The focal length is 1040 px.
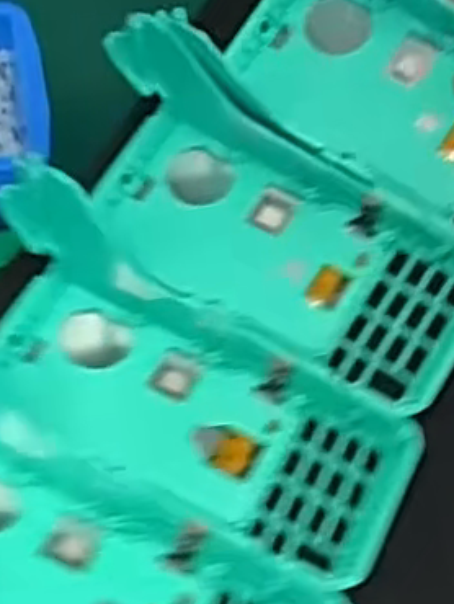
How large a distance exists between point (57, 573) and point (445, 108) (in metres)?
0.238

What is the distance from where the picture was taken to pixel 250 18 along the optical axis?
0.440m

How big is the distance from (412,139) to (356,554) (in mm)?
170

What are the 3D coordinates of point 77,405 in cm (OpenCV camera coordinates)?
(-5.4, 3.7, 36.8)

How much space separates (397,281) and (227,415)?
88 mm

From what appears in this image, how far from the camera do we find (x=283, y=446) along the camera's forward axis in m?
0.375

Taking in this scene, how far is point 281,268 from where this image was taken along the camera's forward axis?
0.408 metres

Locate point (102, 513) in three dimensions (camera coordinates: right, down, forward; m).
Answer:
(-0.042, 0.071, 0.341)

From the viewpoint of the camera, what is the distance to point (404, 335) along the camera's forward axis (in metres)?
0.403

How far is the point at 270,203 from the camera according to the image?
0.423 meters

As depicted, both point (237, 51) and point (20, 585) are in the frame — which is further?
point (237, 51)

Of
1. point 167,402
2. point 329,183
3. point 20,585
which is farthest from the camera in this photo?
point 329,183

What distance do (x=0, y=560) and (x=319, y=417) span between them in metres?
0.132

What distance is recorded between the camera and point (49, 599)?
314mm

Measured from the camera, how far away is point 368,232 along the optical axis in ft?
1.368

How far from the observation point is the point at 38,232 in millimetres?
388

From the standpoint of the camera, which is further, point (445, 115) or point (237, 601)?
point (445, 115)

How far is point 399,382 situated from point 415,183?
0.262 feet

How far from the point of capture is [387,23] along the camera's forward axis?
0.440 meters

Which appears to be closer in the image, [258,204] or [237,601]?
[237,601]

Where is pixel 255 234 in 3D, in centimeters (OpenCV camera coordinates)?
(1.1, -2.6, 41.6)

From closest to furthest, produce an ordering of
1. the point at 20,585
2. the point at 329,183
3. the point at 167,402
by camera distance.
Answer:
the point at 20,585 < the point at 167,402 < the point at 329,183

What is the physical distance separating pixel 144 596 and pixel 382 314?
0.149 meters
